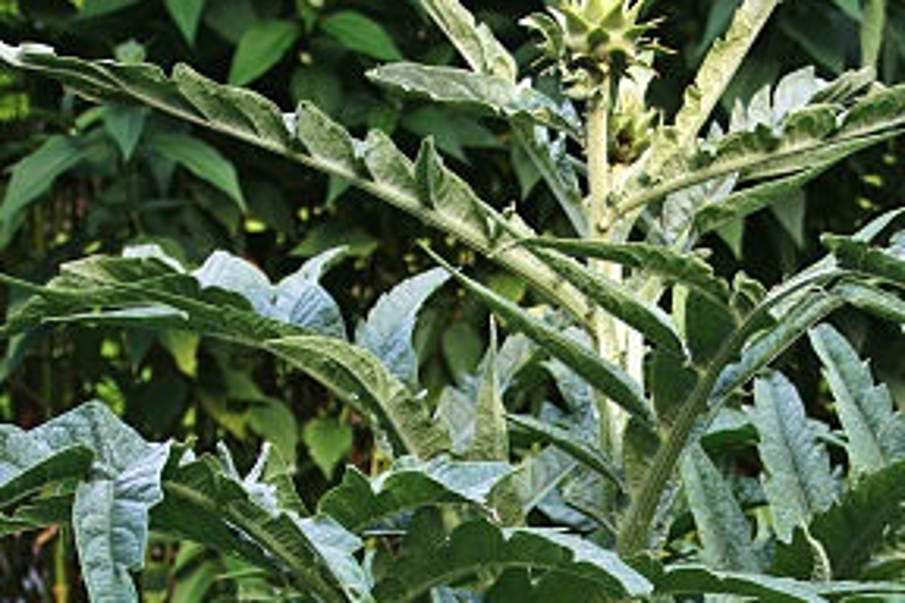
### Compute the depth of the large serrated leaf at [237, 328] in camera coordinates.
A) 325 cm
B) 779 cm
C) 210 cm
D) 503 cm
C

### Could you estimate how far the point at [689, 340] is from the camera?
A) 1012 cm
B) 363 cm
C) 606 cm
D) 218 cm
D

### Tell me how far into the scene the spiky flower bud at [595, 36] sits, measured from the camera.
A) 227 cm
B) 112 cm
A

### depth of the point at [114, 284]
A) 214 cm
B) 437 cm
A

